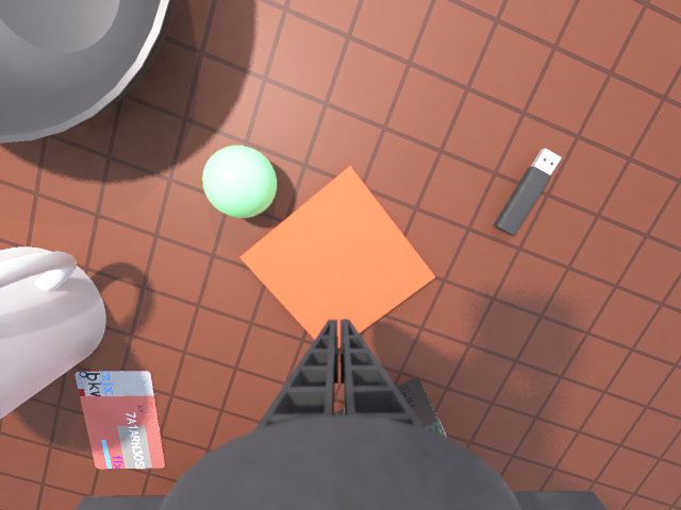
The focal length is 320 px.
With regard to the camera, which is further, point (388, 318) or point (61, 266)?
point (388, 318)

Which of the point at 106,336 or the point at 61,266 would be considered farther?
the point at 106,336

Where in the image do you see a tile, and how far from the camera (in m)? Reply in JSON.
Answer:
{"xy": [338, 258], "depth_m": 0.206}

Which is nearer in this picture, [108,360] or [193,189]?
[193,189]

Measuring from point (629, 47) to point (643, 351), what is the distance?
205 millimetres

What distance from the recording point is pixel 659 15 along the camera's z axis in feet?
0.595

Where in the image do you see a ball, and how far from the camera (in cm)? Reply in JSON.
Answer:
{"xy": [239, 182], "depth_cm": 16.1}

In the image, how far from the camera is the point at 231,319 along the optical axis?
0.726ft

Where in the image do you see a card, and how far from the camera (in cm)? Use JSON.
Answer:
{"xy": [121, 419], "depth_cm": 23.8}

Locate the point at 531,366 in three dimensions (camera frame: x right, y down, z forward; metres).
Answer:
(0.141, 0.082, 0.234)

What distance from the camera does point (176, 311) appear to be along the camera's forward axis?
21.9 cm

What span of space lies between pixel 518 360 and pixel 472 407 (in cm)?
5.0

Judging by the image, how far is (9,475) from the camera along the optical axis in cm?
24.9

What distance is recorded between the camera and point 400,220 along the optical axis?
207mm

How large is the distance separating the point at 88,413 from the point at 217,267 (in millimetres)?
155

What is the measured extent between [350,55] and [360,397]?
0.597 feet

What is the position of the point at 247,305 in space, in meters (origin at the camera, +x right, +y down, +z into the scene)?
(-0.064, 0.035, 0.219)

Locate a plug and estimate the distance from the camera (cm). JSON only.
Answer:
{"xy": [527, 191], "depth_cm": 19.6}

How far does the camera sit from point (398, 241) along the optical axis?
20.4cm

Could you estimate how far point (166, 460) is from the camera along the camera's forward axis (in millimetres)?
248

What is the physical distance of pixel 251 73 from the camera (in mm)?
185
